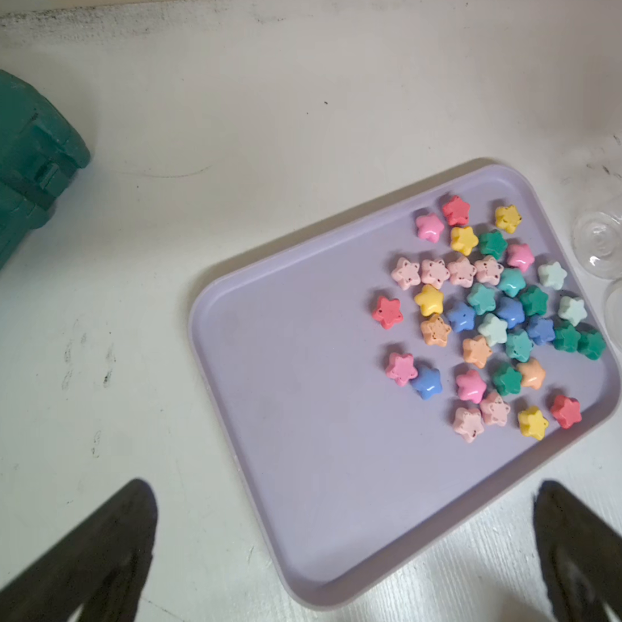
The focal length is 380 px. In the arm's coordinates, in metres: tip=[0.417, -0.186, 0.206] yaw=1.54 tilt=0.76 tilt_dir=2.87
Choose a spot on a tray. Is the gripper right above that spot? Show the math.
Tray: at (303, 418)
Where the gripper would land: (289, 432)
Gap right in the picture ≈ 0.010 m
Gap up in the picture ≈ 0.008 m
Picture right, in the arm's axes = (cos(yaw), sin(yaw)) = (cos(1.54), sin(1.54)) = (0.031, 1.000)
Picture up, in the arm's axes = (-sin(yaw), cos(yaw)) = (-1.000, 0.031)
Move = gap right × picture right + gap up × picture up = 0.010 × (0.031, 1.000) + 0.008 × (-1.000, 0.031) = (-0.008, 0.010) m
Goal = tip + move = (0.417, -0.186) + (-0.008, 0.010) = (0.409, -0.176) m
Length of the move = √((-0.008)² + 0.010²) = 0.013 m
Lined up (within 0.02 m)? 0.013 < 0.02, so yes
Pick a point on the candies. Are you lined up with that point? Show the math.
Candies: at (492, 330)
Where the gripper would land: (289, 432)
Gap right in the picture ≈ 0.157 m
Gap up in the picture ≈ 0.070 m
Picture right, in the arm's axes = (cos(yaw), sin(yaw)) = (cos(1.54), sin(1.54)) = (0.031, 1.000)
Picture up, in the arm's axes = (-sin(yaw), cos(yaw)) = (-1.000, 0.031)
Move = gap right × picture right + gap up × picture up = 0.157 × (0.031, 1.000) + 0.070 × (-1.000, 0.031) = (-0.065, 0.159) m
Goal = tip + move = (0.417, -0.186) + (-0.065, 0.159) = (0.352, -0.027) m
Length of the move = √((-0.065)² + 0.159²) = 0.172 m
Lined up (within 0.02 m)? 0.172 ≥ 0.02, so no
